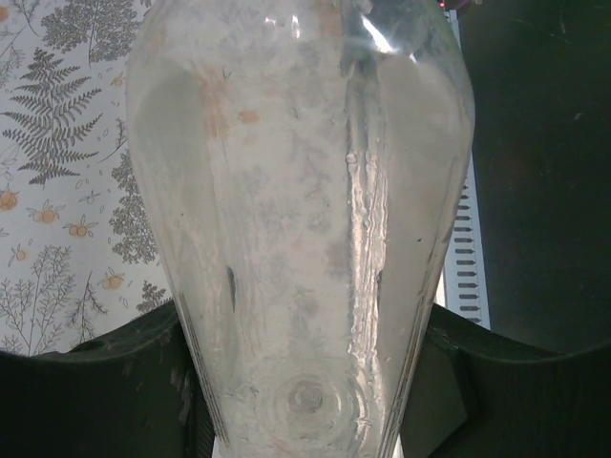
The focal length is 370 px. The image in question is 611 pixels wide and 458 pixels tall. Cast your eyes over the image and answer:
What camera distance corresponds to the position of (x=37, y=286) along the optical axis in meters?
0.342

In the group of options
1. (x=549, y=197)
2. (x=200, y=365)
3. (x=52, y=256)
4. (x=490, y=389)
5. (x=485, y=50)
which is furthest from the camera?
(x=485, y=50)

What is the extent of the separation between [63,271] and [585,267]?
1.645ft

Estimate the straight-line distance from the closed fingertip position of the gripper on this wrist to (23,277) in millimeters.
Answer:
326

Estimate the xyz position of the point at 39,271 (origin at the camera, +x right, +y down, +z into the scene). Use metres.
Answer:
(-0.245, 0.039, 0.346)

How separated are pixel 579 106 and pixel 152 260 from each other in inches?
18.78

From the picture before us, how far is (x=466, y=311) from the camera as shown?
350 millimetres

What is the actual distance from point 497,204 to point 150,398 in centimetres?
38.6

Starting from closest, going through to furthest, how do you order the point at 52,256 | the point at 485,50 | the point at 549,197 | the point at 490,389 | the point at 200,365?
the point at 490,389 → the point at 200,365 → the point at 52,256 → the point at 549,197 → the point at 485,50

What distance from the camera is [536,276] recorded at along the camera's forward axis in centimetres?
36.0

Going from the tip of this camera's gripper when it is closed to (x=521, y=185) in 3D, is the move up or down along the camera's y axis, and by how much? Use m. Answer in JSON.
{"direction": "up", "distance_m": 0.064}

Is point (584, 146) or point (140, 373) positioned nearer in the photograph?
point (140, 373)

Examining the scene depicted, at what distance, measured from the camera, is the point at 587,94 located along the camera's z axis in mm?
409

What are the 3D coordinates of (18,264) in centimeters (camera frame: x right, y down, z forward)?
(-26.5, 3.3, 34.7)

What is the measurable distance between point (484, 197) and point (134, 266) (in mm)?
350

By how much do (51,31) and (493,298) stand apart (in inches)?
21.31

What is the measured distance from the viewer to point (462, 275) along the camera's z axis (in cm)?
35.8

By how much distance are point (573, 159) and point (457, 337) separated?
41.0 cm

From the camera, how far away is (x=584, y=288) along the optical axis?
358mm

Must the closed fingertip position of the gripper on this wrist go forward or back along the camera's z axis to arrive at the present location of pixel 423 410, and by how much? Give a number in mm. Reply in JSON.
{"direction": "back", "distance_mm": 64}

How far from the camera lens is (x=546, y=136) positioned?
395 mm

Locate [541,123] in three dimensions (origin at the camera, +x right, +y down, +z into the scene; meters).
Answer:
(0.259, -0.115, 0.399)

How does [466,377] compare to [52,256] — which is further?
[52,256]

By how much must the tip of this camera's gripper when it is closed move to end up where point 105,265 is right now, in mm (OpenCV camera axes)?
(-186, 15, 200)

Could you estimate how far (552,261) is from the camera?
36.3 cm

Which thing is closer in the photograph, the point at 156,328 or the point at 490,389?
the point at 490,389

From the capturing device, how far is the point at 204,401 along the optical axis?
0.101m
